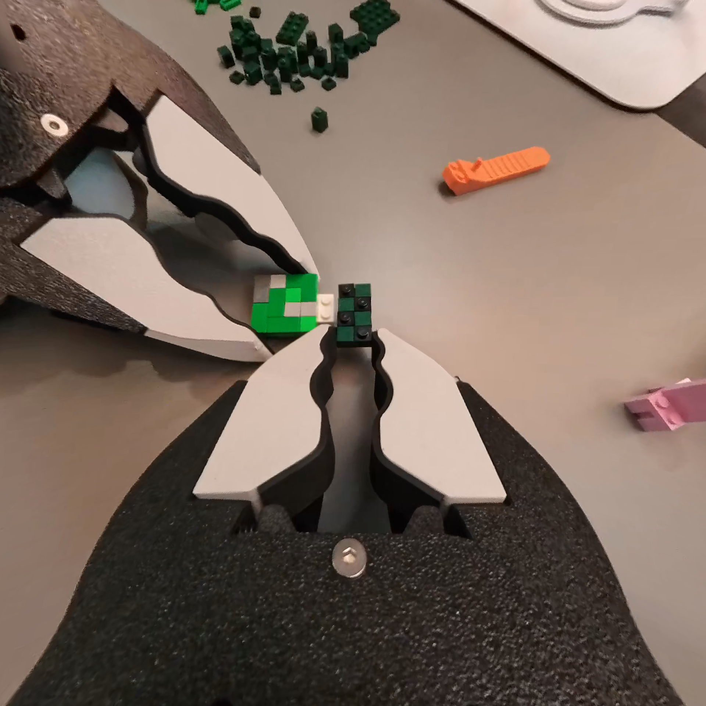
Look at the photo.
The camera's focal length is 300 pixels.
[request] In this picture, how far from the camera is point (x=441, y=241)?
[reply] about 17.9 cm
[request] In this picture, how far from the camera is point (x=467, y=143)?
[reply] about 20.3 cm
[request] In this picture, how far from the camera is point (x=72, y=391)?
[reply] about 15.1 cm
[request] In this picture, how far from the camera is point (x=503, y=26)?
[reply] about 23.3 cm
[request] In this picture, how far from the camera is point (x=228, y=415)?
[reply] about 8.1 cm
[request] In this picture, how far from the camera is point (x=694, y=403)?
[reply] about 12.7 cm
